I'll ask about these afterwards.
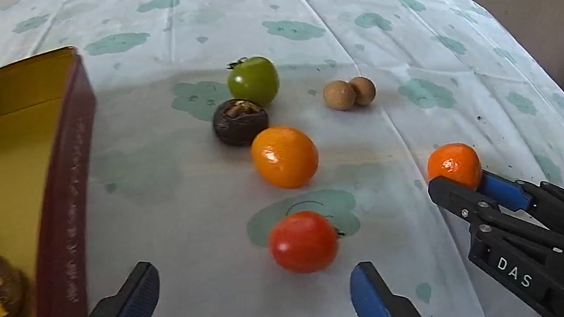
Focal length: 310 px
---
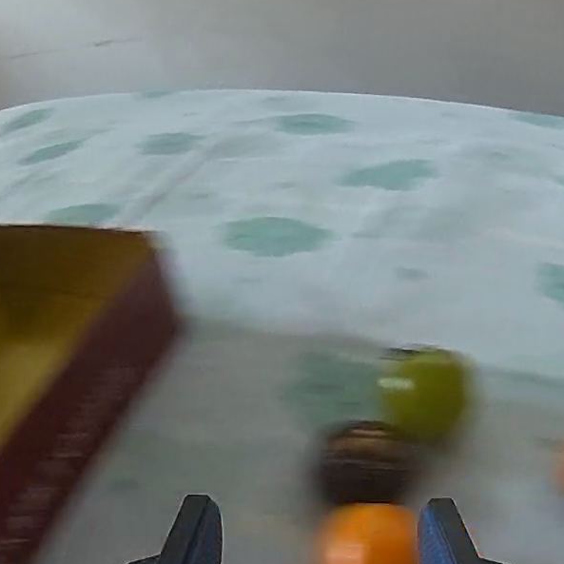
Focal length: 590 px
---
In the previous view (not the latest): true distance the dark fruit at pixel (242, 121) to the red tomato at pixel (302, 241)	8.7 cm
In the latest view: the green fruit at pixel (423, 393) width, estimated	3.5 cm
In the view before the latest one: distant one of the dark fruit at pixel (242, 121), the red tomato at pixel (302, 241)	The dark fruit
